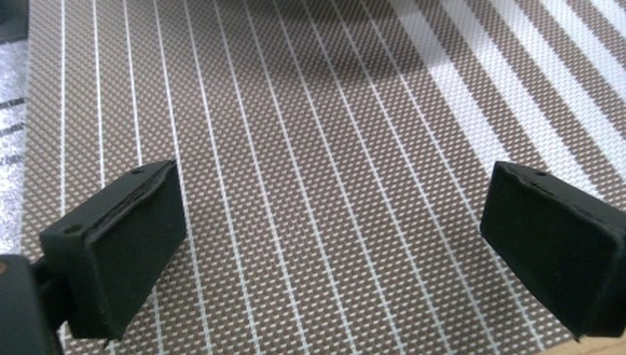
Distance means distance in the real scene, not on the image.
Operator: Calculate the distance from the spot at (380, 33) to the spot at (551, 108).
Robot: Close to 7.4cm.
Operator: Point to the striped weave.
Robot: (325, 184)
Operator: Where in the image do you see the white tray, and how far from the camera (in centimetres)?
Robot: The camera can't see the white tray from here.
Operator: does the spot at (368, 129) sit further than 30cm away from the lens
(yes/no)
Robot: No.
